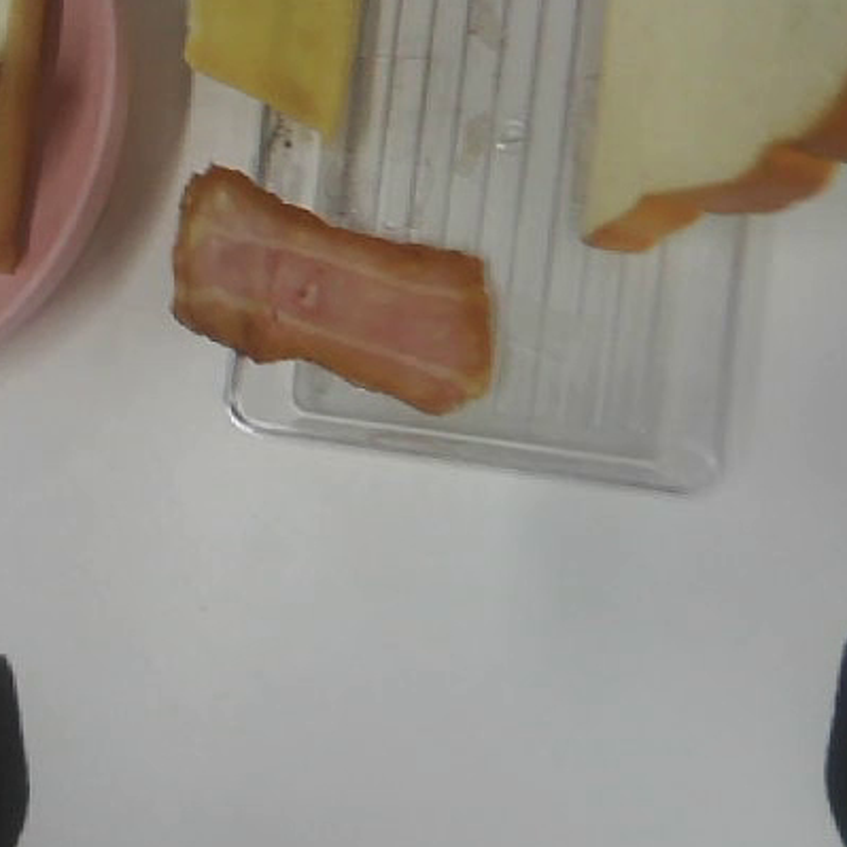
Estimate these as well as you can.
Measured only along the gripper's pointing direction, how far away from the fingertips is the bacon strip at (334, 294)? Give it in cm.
approx. 19.0 cm
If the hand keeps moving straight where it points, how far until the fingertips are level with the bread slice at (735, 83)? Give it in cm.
approx. 15.1 cm
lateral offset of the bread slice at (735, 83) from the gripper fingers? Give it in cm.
right by 7.5 cm
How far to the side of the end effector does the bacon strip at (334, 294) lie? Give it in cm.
left by 1.9 cm
